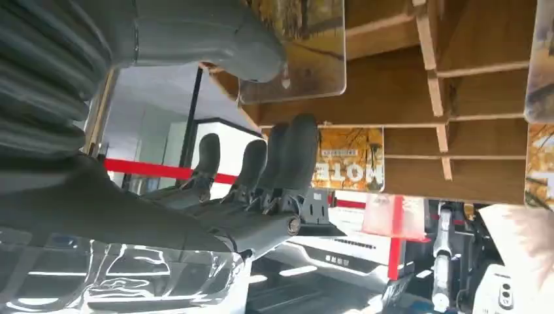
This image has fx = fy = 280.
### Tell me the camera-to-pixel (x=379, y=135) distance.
Around 6.3in.

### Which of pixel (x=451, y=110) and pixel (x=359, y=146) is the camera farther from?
Pixel (x=359, y=146) is further.

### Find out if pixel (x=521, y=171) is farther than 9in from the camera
no

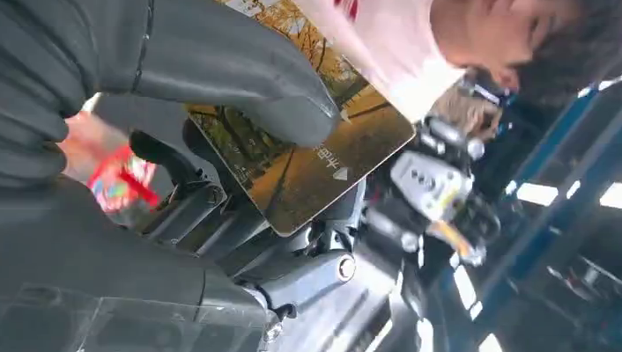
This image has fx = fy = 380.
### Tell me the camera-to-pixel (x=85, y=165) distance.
Around 16.0in.

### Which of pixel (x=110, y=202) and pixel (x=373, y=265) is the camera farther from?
Pixel (x=373, y=265) is further.

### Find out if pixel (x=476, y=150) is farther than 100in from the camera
no

